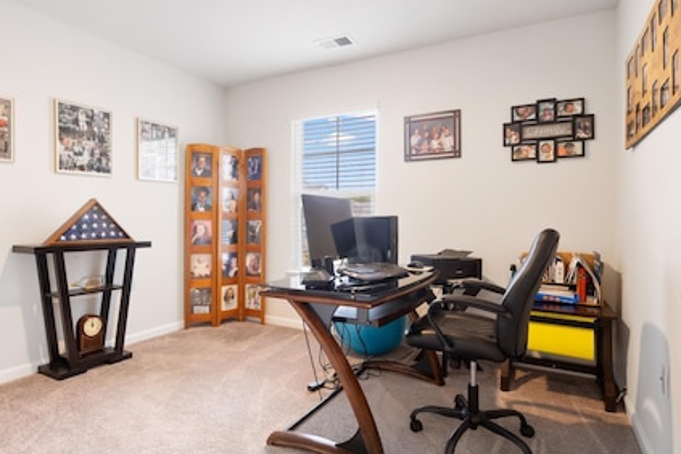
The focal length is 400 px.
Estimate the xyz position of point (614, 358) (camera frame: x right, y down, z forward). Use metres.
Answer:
(1.85, 0.89, 2.86)

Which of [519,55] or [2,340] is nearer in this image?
[2,340]

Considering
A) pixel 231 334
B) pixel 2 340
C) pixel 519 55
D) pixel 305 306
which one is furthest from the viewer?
pixel 231 334

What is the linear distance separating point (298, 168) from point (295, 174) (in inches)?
3.1

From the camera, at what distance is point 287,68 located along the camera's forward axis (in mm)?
4113

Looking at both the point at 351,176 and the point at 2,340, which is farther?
the point at 351,176

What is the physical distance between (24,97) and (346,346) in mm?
3133

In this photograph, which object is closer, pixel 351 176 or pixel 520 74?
pixel 520 74

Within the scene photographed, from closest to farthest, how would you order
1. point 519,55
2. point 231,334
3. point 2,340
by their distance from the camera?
point 2,340 < point 519,55 < point 231,334

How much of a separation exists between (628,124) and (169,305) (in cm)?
402

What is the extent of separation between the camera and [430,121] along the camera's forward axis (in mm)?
3618

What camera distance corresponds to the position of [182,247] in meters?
4.15

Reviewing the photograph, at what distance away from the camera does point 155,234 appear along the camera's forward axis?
152 inches

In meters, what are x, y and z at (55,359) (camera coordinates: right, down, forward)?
(-2.14, 0.99, 2.93)

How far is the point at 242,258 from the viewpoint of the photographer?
14.5 feet

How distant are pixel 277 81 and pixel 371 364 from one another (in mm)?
3086

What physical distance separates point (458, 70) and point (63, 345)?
397cm

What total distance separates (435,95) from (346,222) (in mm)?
1864

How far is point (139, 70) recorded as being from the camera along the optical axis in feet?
12.0

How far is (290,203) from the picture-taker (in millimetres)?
4366

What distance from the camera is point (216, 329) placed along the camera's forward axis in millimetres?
4098

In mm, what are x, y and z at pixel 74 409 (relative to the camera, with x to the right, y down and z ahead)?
(-1599, 1091, 2363)

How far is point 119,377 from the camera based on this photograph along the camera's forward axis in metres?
2.85
